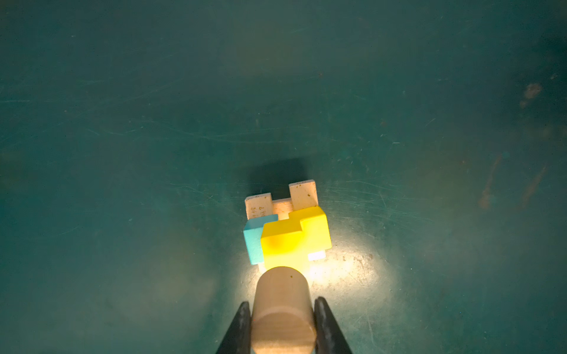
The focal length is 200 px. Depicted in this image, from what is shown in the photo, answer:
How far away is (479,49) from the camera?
19.2 cm

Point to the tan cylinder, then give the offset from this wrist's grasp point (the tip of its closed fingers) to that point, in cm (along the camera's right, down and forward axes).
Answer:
[281, 285], offset (0.2, -1.3, -0.4)

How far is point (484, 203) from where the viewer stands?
0.220 metres

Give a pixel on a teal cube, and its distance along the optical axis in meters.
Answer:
(253, 242), 0.167 meters

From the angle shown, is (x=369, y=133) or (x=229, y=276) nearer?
(x=369, y=133)

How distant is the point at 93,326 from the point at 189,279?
0.143 m

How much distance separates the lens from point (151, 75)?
0.196 meters

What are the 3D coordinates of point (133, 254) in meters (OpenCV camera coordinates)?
(-0.171, 0.064, 0.231)

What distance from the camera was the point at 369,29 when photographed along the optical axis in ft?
0.619

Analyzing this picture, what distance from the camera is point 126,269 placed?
0.235 m

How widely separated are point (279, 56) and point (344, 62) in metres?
0.064

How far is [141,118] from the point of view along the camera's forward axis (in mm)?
203

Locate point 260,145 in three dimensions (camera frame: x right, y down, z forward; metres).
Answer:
(-0.020, -0.048, 0.209)

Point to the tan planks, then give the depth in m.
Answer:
(301, 193), 0.191 m

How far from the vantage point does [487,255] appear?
231 mm

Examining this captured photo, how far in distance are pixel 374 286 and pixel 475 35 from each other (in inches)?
10.29

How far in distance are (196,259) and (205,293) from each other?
43mm

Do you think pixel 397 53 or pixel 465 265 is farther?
pixel 465 265

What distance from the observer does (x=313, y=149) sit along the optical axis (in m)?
0.209

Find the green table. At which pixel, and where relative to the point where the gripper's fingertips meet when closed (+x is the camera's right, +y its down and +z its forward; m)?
(123, 154), offset (-0.165, -0.092, 0.116)
